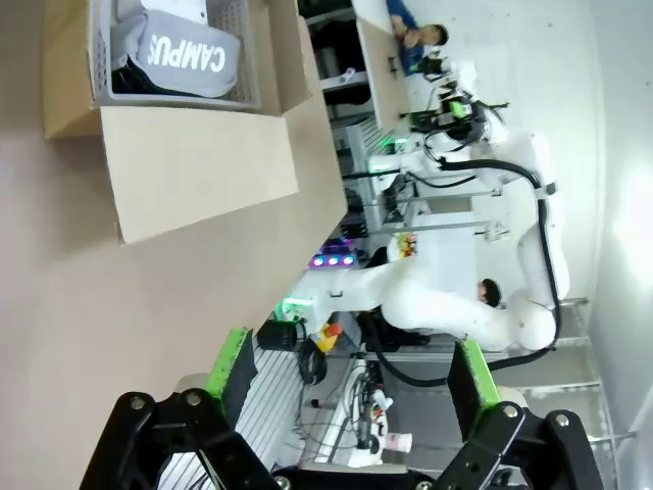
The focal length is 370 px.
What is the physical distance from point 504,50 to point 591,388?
123.72 inches

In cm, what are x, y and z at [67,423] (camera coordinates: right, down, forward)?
(-27.4, 16.4, 28.3)

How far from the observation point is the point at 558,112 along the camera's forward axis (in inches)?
97.93

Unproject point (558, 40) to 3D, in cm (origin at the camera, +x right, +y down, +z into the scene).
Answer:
(182.9, -181.3, 220.4)

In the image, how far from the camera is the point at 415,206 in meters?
2.57

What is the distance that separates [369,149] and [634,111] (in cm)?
209.4

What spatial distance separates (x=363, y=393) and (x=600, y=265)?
2.93 m

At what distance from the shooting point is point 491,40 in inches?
93.30

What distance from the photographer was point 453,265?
2100mm

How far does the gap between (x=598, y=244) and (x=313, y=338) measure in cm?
314.8

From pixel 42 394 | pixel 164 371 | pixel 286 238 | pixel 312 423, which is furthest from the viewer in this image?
pixel 312 423

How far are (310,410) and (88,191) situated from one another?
99.1 centimetres

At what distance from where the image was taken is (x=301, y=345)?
1124 mm

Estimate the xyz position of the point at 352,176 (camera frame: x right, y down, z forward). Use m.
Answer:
(0.094, -0.438, 1.814)

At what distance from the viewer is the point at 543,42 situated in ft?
7.40

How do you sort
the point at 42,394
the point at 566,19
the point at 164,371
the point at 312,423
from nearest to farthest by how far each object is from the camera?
the point at 42,394
the point at 164,371
the point at 312,423
the point at 566,19

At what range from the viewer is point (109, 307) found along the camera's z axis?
369mm

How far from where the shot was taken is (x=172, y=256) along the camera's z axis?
0.48m

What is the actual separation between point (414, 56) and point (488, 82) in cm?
90.5

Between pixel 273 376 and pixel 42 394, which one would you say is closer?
pixel 42 394

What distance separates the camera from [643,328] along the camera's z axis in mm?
2088

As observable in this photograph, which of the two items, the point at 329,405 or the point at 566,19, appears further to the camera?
the point at 566,19

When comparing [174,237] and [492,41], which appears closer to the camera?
[174,237]
